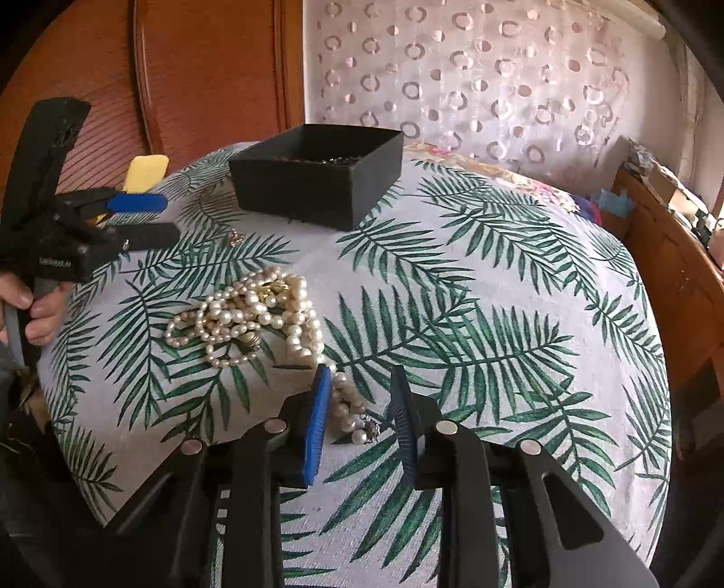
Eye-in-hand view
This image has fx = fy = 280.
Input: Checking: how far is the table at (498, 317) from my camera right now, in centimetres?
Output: 16.0 cm.
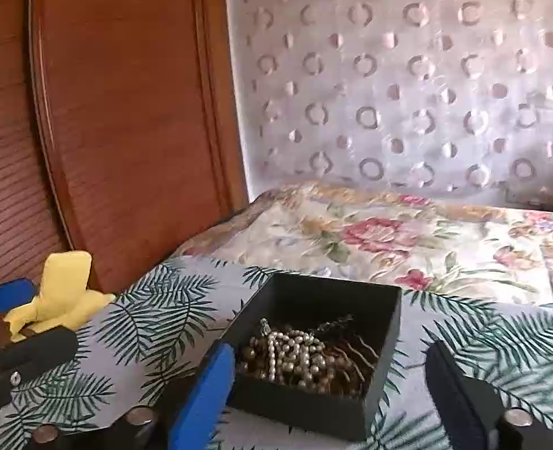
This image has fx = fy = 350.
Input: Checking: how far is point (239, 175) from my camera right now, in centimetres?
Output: 238.5 cm.
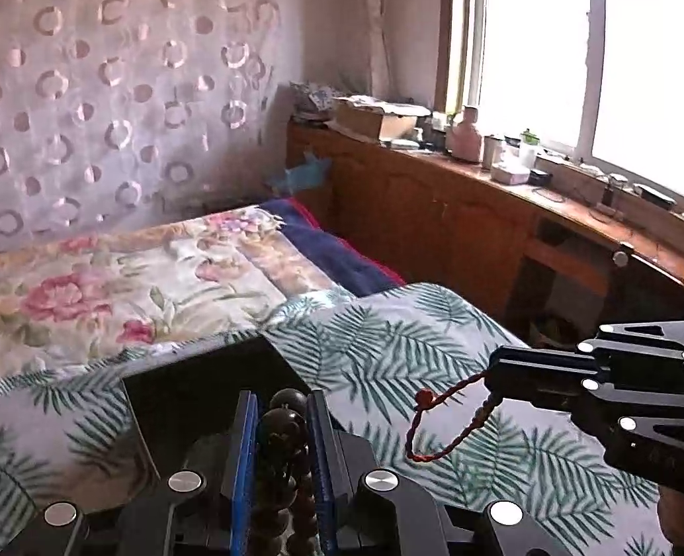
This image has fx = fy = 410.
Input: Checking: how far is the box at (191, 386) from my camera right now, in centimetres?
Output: 30.5 cm.
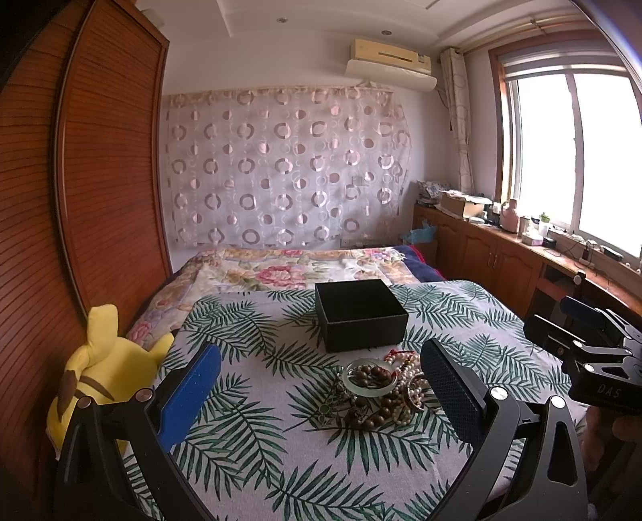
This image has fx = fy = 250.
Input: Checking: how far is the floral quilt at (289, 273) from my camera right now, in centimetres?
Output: 130.7 cm.
